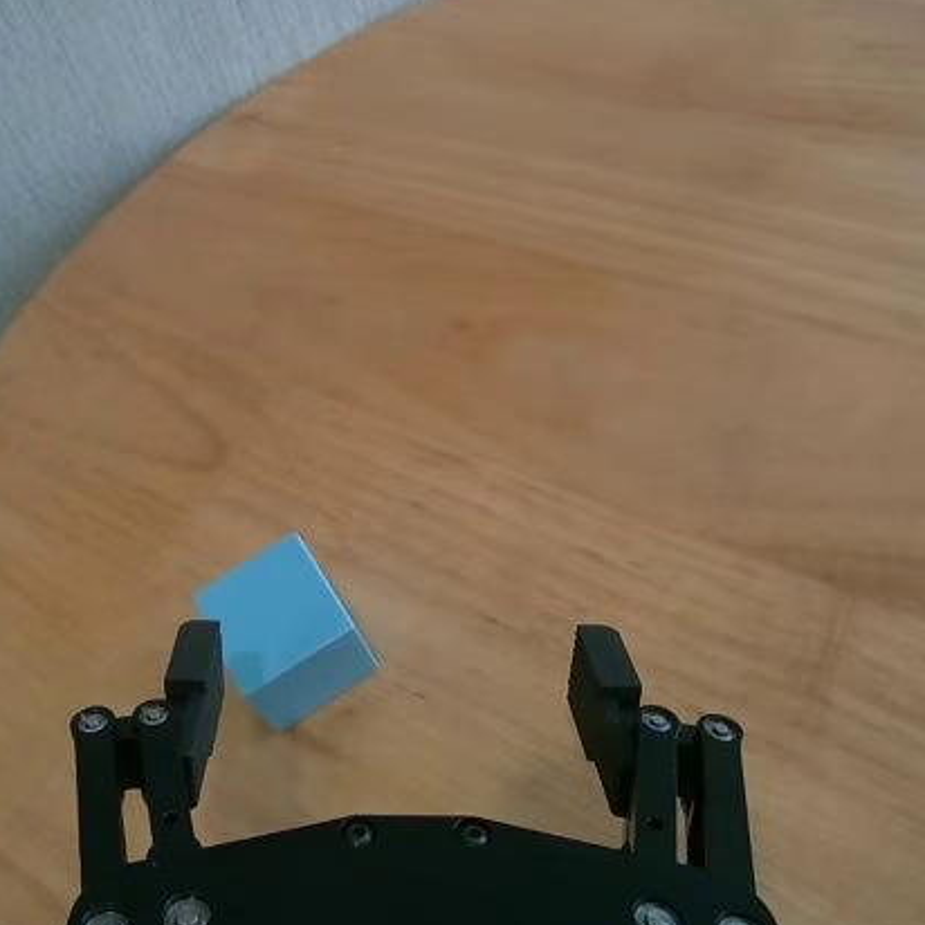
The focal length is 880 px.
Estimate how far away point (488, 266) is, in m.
0.288
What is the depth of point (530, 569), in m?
0.229
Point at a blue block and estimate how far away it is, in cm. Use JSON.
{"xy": [295, 647], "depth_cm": 19.9}
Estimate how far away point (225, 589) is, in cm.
21.1
